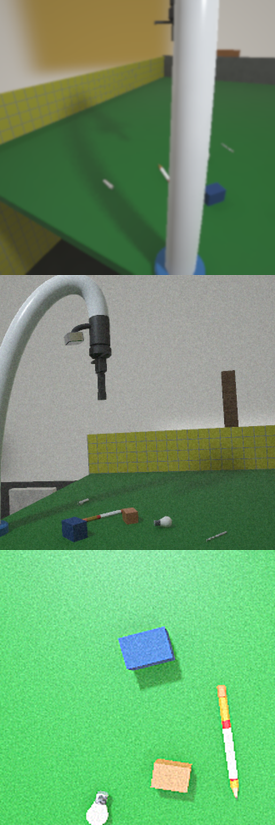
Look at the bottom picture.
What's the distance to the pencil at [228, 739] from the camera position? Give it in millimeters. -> 432 millimetres
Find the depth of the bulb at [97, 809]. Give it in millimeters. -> 451 millimetres
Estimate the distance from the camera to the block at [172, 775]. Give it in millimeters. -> 427 millimetres
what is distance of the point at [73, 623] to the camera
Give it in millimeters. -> 477 millimetres
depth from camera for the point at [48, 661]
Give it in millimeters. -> 483 millimetres
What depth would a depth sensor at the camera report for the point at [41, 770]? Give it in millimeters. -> 485 millimetres
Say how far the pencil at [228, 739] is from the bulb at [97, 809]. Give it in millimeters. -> 178 millimetres
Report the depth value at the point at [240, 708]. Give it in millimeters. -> 438 millimetres
